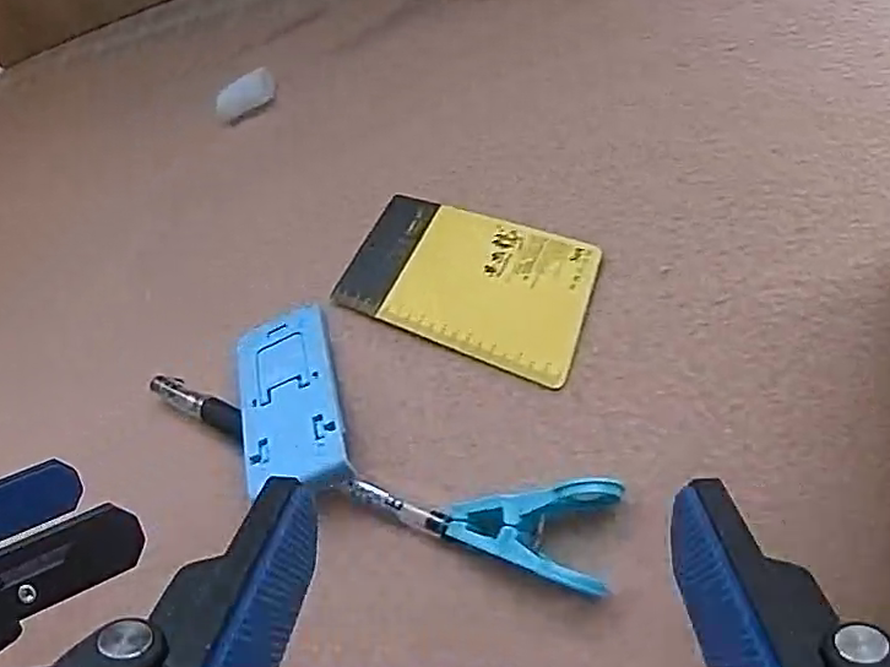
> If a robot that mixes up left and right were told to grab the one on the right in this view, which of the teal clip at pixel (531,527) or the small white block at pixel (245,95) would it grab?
the small white block
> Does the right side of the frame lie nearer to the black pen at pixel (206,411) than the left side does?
no
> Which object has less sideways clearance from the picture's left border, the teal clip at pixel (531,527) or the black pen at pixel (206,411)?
the black pen
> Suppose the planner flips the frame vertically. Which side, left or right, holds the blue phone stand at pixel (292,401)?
left
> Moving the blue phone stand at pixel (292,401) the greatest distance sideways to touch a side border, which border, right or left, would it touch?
right
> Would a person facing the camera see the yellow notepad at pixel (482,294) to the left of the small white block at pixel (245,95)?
yes
